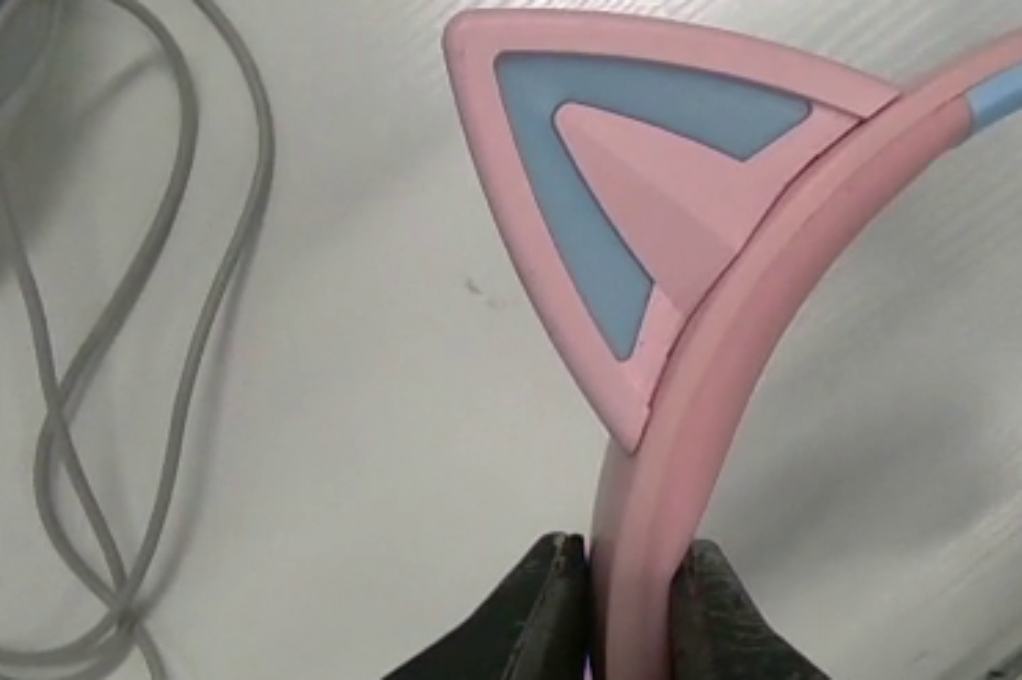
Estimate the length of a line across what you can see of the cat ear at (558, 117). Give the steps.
Actual size ≈ 4.1 cm
Edge pixels: (446, 35), (738, 251)
Apparent size = √((738 - 446)² + (251 - 35)²) = 363 px
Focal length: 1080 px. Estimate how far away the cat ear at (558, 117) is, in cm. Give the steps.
Depth = focal length × actual size / apparent size = 1080 × 4.1 / 363 = 12.2 cm
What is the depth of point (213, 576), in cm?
33.7
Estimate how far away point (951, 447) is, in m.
0.341
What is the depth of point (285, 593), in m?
0.338
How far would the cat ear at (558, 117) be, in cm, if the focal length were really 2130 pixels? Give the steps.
Depth = focal length × actual size / apparent size = 2130 × 4.1 / 363 = 24.1 cm
